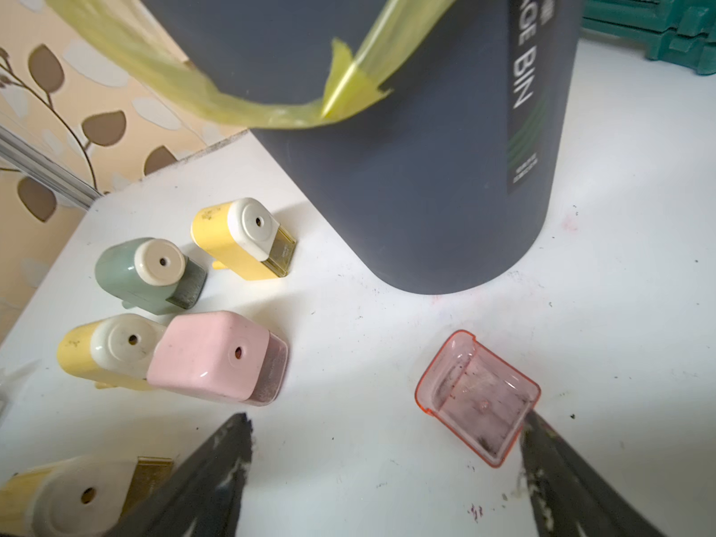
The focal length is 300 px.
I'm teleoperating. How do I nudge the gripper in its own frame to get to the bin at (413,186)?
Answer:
right 0.01 m, then up 0.05 m, then forward 0.09 m
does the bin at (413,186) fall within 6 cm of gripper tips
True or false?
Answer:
false
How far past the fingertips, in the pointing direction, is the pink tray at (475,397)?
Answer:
0.09 m
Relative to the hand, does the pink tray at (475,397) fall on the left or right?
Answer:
right
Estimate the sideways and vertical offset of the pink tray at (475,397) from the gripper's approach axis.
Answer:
right 0.06 m, then down 0.08 m
